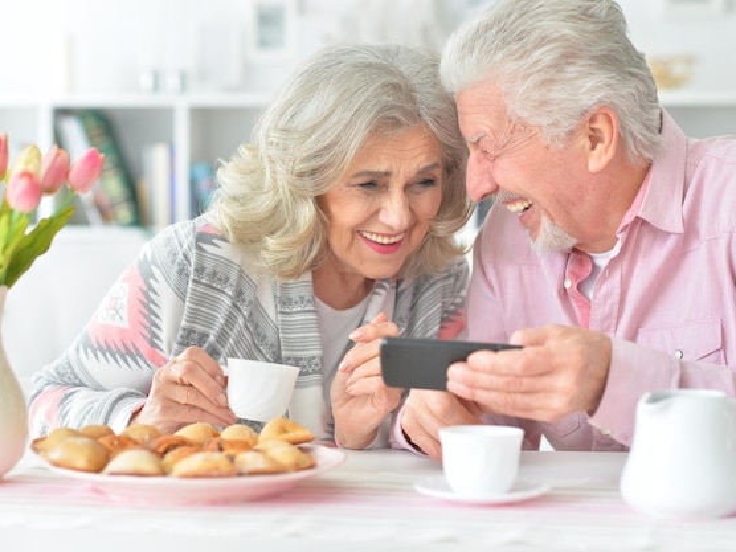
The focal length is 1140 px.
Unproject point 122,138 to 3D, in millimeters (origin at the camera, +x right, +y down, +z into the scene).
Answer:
(-943, -529, 4374)

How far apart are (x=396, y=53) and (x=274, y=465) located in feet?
3.19

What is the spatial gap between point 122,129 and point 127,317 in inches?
103

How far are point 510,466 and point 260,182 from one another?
950 mm

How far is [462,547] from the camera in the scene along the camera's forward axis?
104 centimetres

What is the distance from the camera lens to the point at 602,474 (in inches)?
54.3

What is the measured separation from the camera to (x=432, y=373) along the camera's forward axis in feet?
4.29

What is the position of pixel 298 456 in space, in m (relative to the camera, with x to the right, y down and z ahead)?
(-0.07, 0.19, 1.21)

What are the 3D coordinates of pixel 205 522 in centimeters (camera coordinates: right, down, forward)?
(-16, 24, 111)

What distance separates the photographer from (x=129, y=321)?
6.23 feet

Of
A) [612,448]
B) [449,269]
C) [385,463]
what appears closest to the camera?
[385,463]

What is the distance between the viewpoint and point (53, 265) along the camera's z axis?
10.0 feet

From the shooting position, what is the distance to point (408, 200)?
192cm

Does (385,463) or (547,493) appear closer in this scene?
(547,493)

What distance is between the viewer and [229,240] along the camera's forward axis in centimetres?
197

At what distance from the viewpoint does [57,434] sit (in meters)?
1.25

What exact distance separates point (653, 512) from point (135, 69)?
358 centimetres

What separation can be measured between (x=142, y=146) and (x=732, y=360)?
10.1 feet

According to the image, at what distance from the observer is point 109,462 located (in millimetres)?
1202

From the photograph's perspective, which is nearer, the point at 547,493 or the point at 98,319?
the point at 547,493

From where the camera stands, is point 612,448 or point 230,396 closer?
point 230,396

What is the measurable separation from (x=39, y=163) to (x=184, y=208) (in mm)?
2956

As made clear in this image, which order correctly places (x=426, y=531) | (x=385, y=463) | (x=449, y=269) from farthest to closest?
(x=449, y=269), (x=385, y=463), (x=426, y=531)
